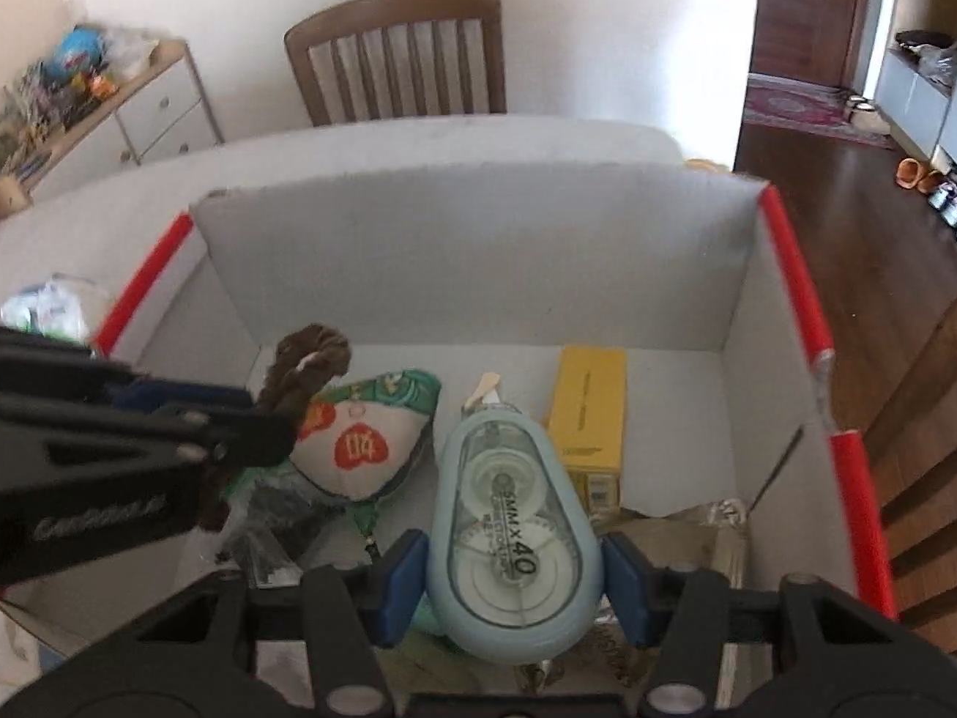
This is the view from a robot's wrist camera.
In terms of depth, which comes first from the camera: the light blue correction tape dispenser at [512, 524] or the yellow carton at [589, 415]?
The light blue correction tape dispenser
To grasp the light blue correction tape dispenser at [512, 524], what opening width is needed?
0.043m
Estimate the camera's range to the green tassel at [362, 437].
0.222m
